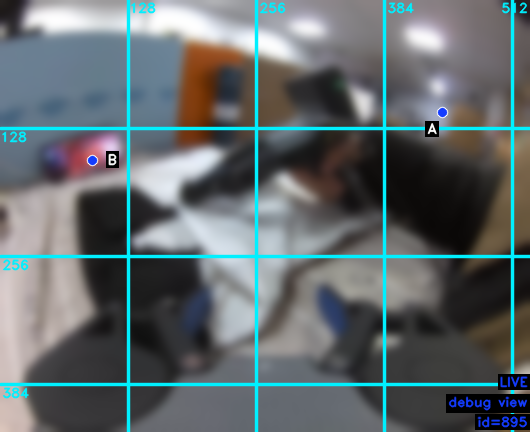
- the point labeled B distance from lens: 33.9cm.
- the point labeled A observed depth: 431.1cm.
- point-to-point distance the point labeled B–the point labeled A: 652.8cm.
